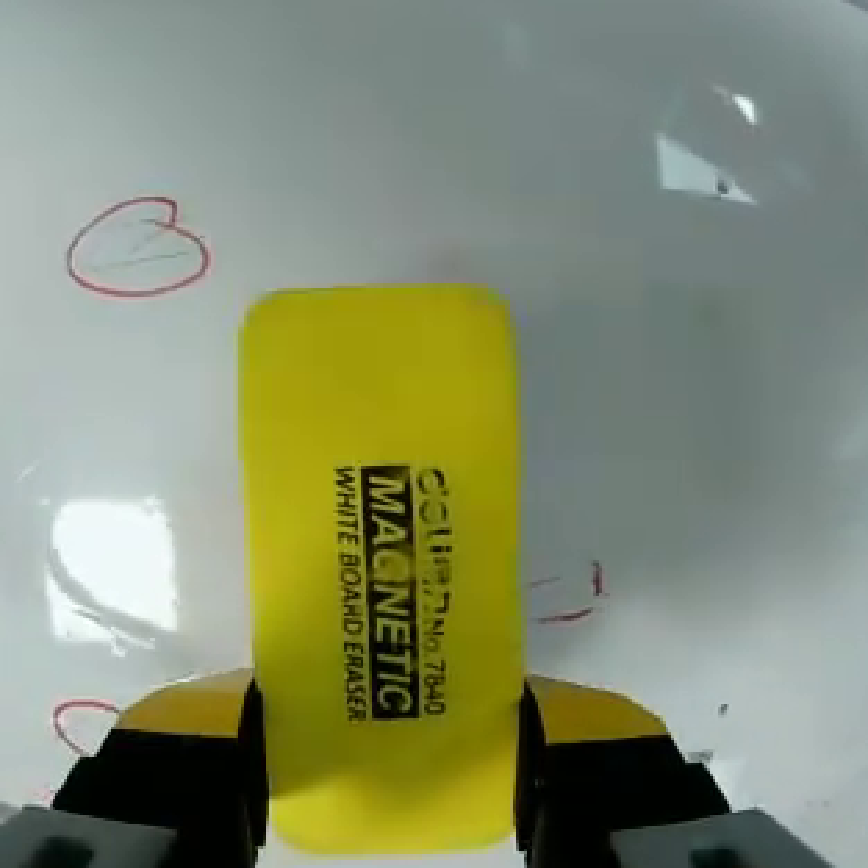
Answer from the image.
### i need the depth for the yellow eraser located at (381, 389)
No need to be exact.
0.09 m.

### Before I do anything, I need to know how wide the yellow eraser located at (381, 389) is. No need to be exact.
0.04 m.

